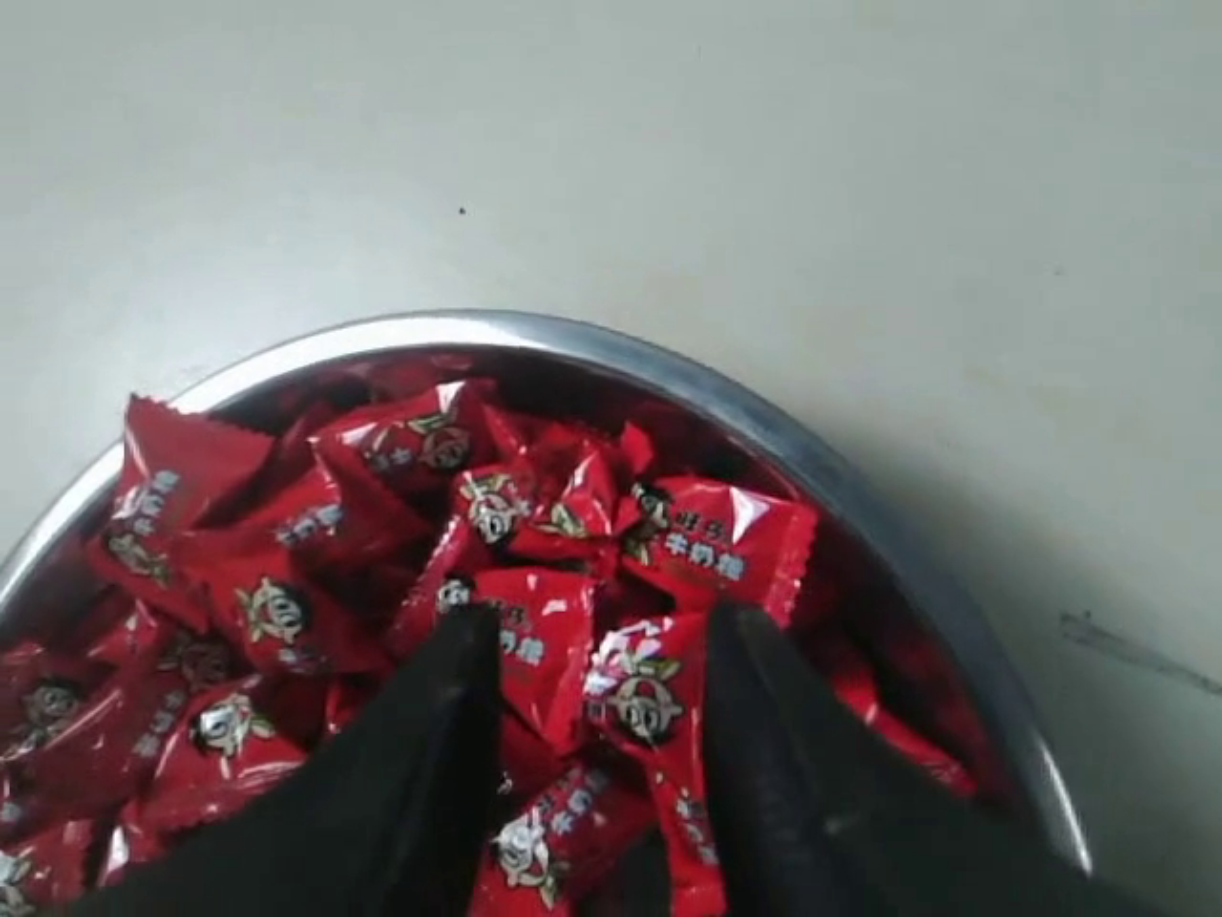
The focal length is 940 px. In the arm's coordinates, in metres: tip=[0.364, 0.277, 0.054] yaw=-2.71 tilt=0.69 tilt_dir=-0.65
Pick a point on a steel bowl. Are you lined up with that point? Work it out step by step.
Steel bowl: pixel (587, 373)
Where the gripper would land, going straight down: (687, 664)
Gap right in the picture ≈ -0.017 m
Gap up in the picture ≈ 0.052 m
Picture right, in the arm's axes = (cos(yaw), sin(yaw)) = (cos(-2.71), sin(-2.71)) = (-0.908, -0.418)
Picture up, in the arm's axes = (-sin(yaw), cos(yaw)) = (0.418, -0.908)
Move = gap right * picture right + gap up * picture up = -0.017 * (-0.908, -0.418) + 0.052 * (0.418, -0.908) = (0.037, -0.040) m
Goal = tip + move = (0.364, 0.277) + (0.037, -0.040) = (0.401, 0.237) m
Length of the move = sqrt(0.037^2 + (-0.040)^2) = 0.054 m
Lined up (within 0.02 m)? 0.054 >= 0.02, so no
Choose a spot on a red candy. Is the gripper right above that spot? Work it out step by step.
Red candy: pixel (188, 463)
Where the gripper would land, going straight down: (687, 664)
Gap right in the picture ≈ -0.099 m
Gap up in the picture ≈ 0.038 m
Picture right, in the arm's axes = (cos(yaw), sin(yaw)) = (cos(-2.71), sin(-2.71)) = (-0.908, -0.418)
Picture up, in the arm's axes = (-sin(yaw), cos(yaw)) = (0.418, -0.908)
Move = gap right * picture right + gap up * picture up = -0.099 * (-0.908, -0.418) + 0.038 * (0.418, -0.908) = (0.106, 0.007) m
Goal = tip + move = (0.364, 0.277) + (0.106, 0.007) = (0.470, 0.284) m
Length of the move = sqrt(0.106^2 + 0.007^2) = 0.106 m
Lined up (within 0.02 m)? 0.106 >= 0.02, so no
